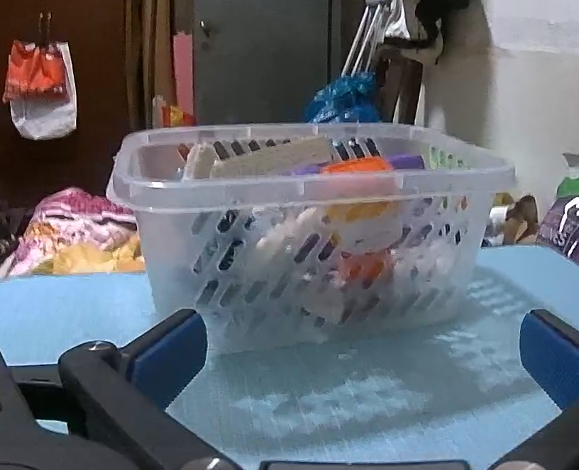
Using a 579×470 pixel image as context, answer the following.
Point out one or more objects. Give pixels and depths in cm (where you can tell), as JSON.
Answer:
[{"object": "light blue table", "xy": [362, 409], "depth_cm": 31.2}, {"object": "clear perforated plastic basket", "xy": [311, 230]}, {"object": "patterned blanket", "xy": [77, 230], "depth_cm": 121.6}]

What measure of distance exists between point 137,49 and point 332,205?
243.2cm

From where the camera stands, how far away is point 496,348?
1.203 ft

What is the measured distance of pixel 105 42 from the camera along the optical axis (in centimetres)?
220.7

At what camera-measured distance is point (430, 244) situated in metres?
0.37

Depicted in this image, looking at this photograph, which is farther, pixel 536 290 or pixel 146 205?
pixel 536 290

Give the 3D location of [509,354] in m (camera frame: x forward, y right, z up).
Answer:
(0.359, 0.160, -0.091)

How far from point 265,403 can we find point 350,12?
262.4 cm

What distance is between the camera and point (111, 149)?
7.839 feet

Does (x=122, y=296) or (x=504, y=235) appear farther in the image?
(x=504, y=235)

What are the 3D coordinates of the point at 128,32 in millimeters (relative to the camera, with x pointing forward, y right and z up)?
(2245, -774, 916)

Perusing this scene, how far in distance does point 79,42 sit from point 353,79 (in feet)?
4.25

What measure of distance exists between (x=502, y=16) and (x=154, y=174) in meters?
1.17

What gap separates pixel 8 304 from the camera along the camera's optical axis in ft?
1.35

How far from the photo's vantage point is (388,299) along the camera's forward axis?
38.1 centimetres

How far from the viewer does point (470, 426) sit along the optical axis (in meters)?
0.29

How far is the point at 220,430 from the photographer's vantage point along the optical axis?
293 millimetres

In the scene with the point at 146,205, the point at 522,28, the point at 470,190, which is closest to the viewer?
the point at 146,205
